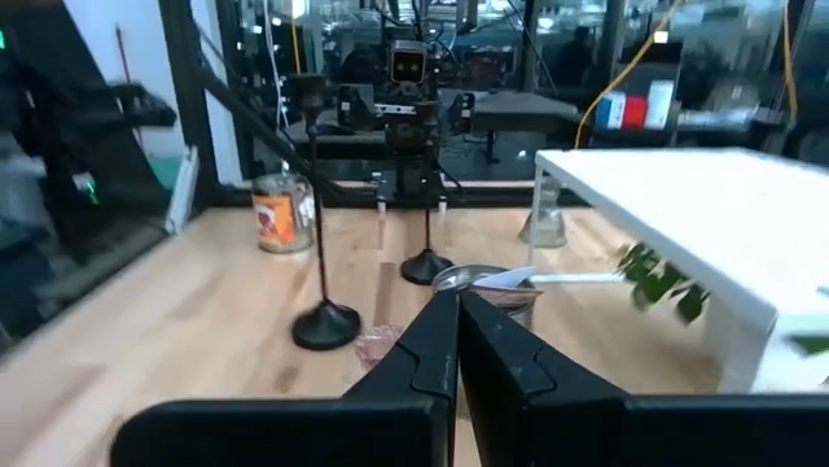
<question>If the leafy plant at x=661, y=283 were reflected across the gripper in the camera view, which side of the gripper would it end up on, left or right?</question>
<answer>left</answer>
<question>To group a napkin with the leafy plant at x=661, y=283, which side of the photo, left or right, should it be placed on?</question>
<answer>right</answer>
